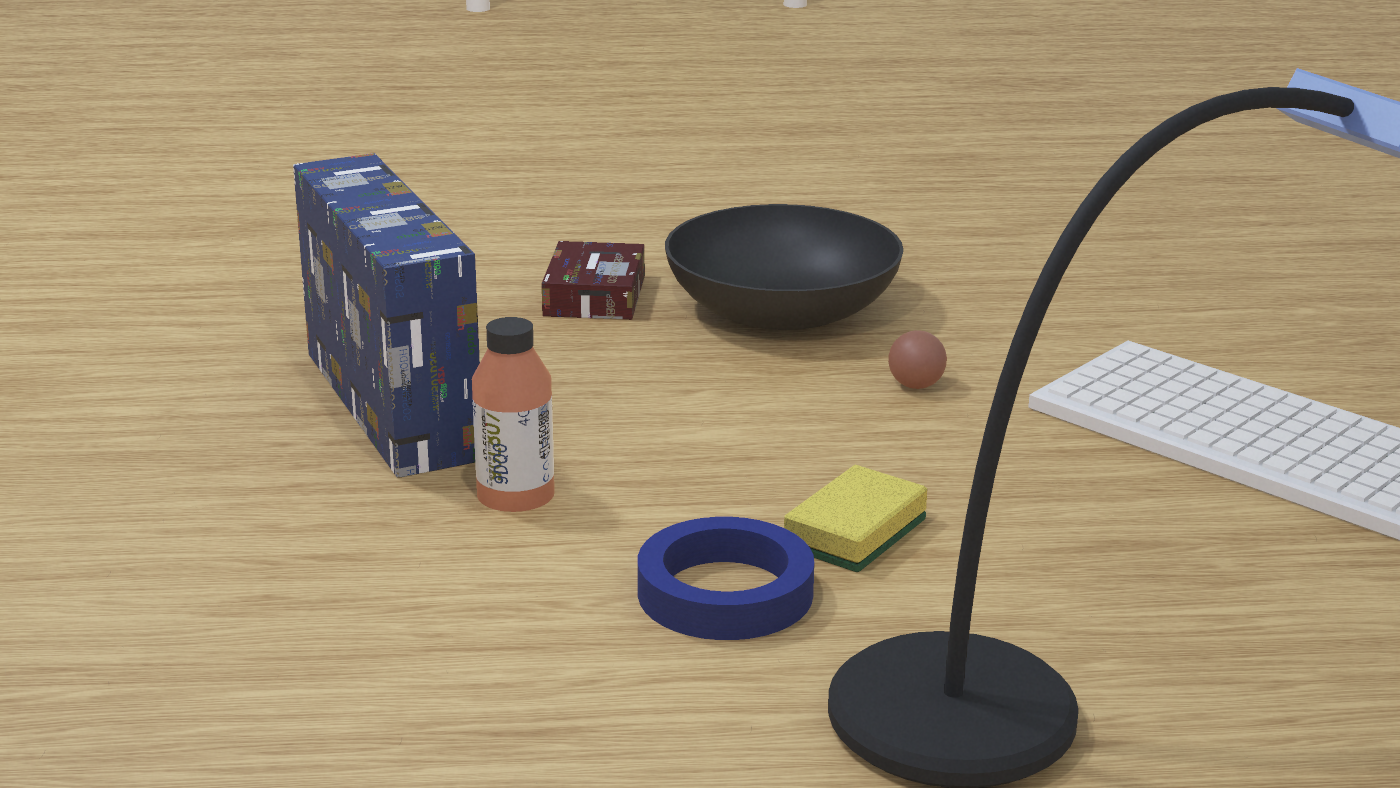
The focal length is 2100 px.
Is it the box at (389, 311) or the spot at pixel (682, 215) that's farther from the camera?
=> the spot at pixel (682, 215)
How far is the bottle at (513, 420) from the box at (389, 311), in cm? Round it. Write numbers in words.
=> eleven centimetres
Find which of the ball at (917, 359) and the spot at pixel (702, 145) lies farther from the camera.
=> the spot at pixel (702, 145)
Straight-line distance, the spot at pixel (1058, 682) to the ball at (917, 359), in cm? Round it. Write numbers in words.
=> forty-one centimetres
Say whether the bottle at (513, 420) is located less than 80 centimetres from the camera that shot this.
=> no
how far away is the spot at pixel (702, 145) from the spot at pixel (682, 215)
(in cm) Round it. Write numbers in words.
=> twenty centimetres
Which of the spot at pixel (439, 442) and the spot at pixel (29, 72) is at the front, depth-wise?
=> the spot at pixel (439, 442)
